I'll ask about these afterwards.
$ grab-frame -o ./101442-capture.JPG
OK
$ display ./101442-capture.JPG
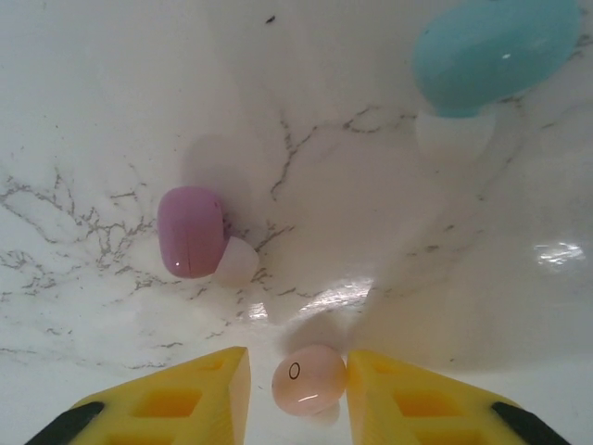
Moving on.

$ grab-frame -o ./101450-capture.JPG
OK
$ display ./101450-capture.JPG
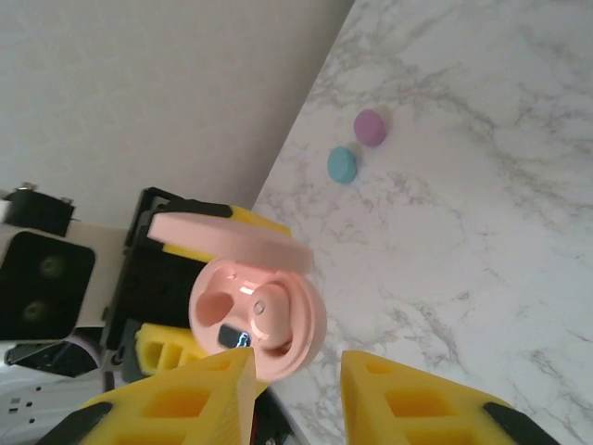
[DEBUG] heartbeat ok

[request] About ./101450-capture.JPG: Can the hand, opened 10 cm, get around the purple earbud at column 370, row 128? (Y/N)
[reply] Y
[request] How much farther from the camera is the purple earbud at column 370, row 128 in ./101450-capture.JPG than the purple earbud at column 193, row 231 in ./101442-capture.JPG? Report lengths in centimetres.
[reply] 46.1
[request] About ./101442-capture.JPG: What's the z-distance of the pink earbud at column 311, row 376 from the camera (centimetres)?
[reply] 9.0
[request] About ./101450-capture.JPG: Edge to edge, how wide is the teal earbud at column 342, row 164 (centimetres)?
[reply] 4.7
